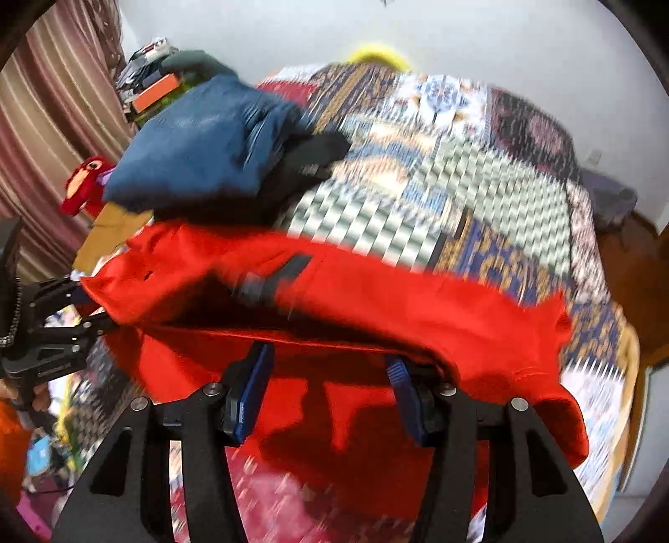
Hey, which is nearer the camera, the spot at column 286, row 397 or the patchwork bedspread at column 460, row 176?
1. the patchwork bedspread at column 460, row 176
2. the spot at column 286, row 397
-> 2.
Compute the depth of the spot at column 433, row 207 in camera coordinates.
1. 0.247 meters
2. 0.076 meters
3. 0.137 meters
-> 1.
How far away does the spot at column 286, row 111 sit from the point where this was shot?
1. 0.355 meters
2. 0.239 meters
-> 2.
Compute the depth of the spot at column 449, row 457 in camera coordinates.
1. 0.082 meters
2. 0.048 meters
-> 2.
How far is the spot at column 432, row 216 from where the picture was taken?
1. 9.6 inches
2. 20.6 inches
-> 1.
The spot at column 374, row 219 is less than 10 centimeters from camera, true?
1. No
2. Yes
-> 1.
